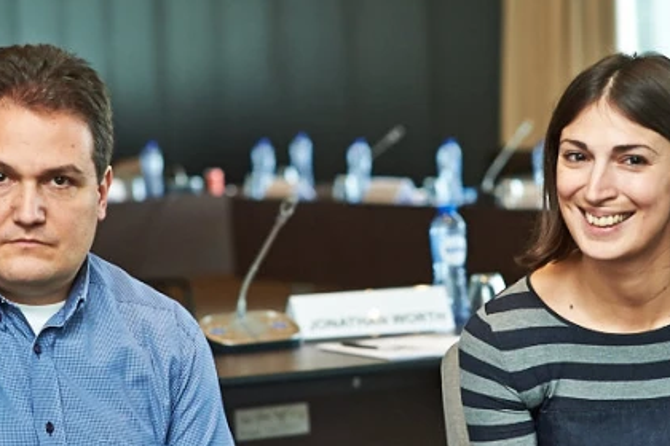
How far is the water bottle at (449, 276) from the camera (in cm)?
405.9
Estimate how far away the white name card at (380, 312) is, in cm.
345.3
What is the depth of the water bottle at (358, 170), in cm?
684.0
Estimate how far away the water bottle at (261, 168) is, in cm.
787.5
